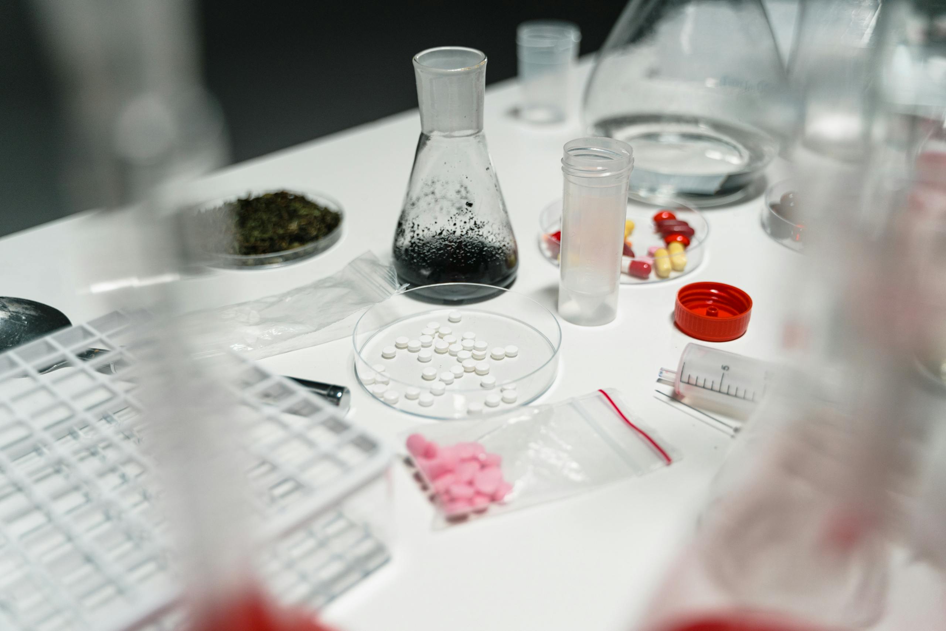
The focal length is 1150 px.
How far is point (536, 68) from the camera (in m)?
0.787
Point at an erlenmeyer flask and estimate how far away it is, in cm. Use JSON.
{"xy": [454, 186], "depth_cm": 55.4}
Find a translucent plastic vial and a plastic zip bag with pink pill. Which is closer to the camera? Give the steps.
Translucent plastic vial: pixel (592, 229), depth ≈ 53.1 cm
Plastic zip bag with pink pill: pixel (533, 455), depth ≈ 46.7 cm
Comparison: 46.7 < 53.1
Closer: plastic zip bag with pink pill
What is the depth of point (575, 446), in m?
0.472
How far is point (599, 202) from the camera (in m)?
0.524
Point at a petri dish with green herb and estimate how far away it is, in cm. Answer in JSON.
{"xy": [269, 228], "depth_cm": 61.2}
